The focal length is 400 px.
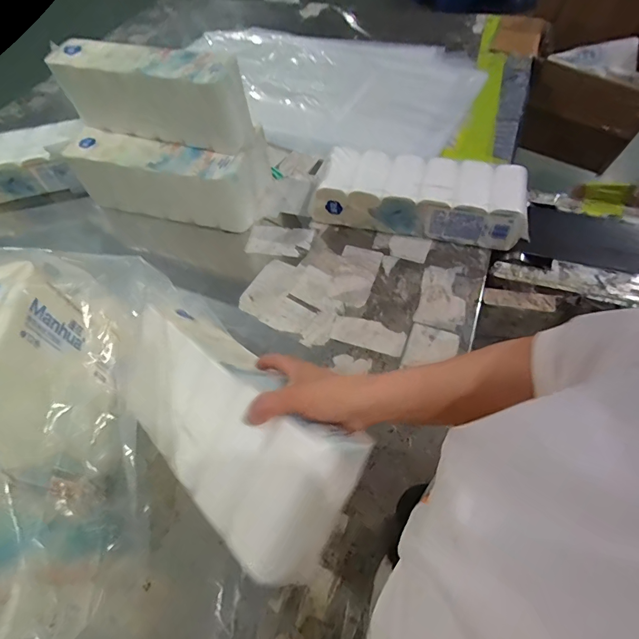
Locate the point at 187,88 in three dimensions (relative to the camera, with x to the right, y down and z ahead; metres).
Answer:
(-0.218, -0.384, 0.668)

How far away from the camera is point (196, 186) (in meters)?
0.750

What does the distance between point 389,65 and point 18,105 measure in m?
1.094

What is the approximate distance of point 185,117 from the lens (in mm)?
729

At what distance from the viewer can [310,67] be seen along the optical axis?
1193mm

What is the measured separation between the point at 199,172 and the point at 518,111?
2.878 feet

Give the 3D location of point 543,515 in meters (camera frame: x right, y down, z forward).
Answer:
(0.109, 0.096, 0.197)

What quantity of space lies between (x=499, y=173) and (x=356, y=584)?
732 millimetres

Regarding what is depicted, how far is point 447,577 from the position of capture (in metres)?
0.223

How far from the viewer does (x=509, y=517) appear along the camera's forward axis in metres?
0.212

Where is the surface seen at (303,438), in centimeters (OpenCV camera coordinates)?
(-1.3, 9.9, 33.4)

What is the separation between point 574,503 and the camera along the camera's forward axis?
189 millimetres

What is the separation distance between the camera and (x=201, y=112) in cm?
70.1

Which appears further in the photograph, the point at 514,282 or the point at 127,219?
the point at 127,219

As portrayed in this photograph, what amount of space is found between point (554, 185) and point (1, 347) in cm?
182.2

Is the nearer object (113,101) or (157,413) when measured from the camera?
(157,413)

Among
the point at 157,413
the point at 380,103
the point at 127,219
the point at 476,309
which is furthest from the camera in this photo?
the point at 380,103

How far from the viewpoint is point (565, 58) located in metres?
1.363

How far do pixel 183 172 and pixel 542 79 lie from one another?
1263 mm

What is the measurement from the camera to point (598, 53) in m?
1.407

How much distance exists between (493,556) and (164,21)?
6.164ft

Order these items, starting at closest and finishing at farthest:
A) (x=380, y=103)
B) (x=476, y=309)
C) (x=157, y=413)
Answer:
(x=157, y=413) → (x=476, y=309) → (x=380, y=103)

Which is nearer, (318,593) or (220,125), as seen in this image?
(318,593)
